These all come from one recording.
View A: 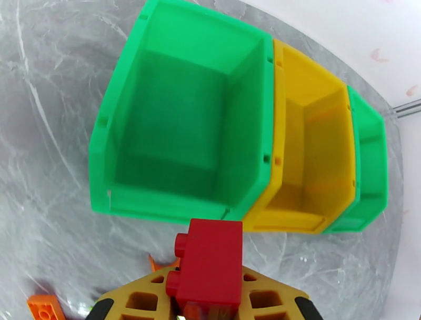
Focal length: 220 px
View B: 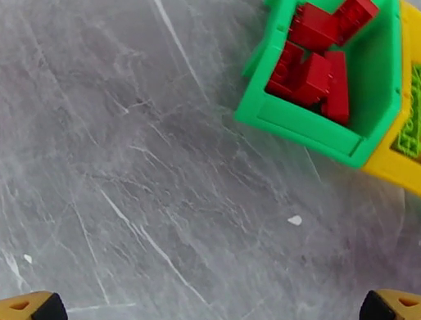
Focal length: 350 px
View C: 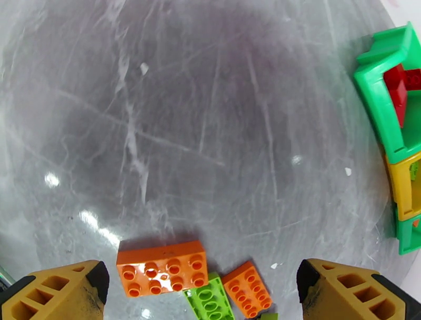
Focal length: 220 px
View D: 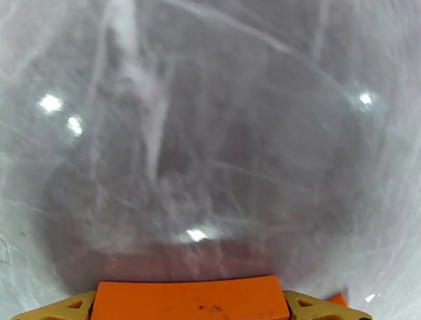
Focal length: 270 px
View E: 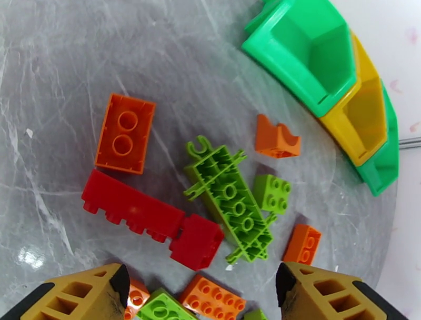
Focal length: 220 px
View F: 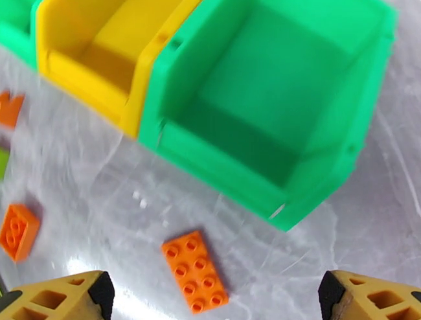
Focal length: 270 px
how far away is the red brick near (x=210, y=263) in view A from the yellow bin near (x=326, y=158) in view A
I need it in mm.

222 mm

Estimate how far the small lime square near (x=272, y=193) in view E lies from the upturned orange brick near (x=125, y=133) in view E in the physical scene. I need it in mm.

132 mm

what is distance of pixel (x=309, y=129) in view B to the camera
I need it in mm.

263 mm

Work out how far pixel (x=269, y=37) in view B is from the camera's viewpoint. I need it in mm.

234 mm

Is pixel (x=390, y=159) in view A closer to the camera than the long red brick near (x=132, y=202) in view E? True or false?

false

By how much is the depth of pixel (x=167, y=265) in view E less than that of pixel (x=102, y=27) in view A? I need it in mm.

34 mm

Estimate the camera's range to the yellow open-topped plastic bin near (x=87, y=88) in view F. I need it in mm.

181 mm

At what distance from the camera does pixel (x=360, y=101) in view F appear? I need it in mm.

134 mm

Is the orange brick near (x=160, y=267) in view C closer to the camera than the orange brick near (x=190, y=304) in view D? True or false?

false

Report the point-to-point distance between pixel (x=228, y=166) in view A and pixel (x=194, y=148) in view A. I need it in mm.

40 mm

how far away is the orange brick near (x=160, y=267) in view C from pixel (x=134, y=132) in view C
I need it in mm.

93 mm

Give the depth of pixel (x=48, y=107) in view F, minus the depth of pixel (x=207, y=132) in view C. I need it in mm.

73 mm

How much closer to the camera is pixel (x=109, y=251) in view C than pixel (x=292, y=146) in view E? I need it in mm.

44 mm

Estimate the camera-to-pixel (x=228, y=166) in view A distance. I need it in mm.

197 mm

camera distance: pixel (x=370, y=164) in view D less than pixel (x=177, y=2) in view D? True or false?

false

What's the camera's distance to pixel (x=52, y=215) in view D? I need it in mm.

69 mm

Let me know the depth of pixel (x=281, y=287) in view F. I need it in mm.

199 mm

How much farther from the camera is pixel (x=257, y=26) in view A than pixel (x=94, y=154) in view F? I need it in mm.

58 mm

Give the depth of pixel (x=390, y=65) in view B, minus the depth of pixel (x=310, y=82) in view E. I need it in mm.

60 mm

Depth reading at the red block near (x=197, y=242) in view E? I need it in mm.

129 mm

